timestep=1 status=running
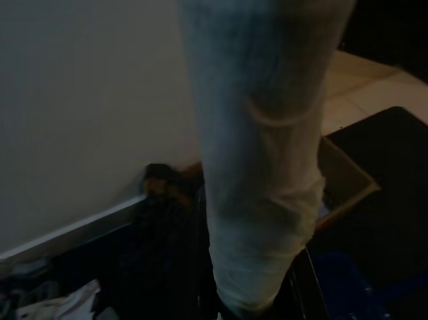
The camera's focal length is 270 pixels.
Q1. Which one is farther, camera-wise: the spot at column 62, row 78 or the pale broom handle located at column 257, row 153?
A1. The spot at column 62, row 78

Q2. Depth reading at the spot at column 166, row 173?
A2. 58.8 cm

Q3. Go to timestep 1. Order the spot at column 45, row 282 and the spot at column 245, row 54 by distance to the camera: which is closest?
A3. The spot at column 245, row 54

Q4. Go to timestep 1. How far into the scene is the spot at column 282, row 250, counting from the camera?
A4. 6.0 cm

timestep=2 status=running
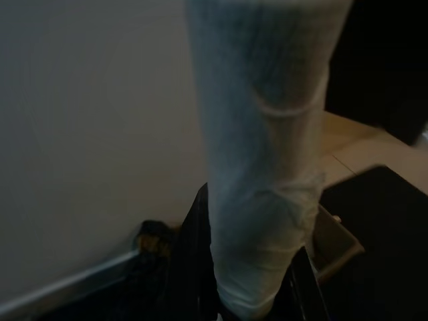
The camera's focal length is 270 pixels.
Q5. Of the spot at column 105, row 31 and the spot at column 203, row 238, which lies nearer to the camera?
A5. The spot at column 203, row 238

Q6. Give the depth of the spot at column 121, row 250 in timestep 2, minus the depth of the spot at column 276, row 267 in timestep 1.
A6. 60.0 cm

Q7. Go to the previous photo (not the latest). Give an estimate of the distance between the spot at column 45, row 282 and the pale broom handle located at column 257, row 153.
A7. 75.7 cm

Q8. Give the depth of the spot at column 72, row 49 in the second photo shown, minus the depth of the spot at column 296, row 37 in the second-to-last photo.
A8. 32.6 cm

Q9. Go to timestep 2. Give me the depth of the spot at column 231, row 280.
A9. 6.1 cm

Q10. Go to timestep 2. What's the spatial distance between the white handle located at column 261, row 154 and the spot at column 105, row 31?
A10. 39.3 cm

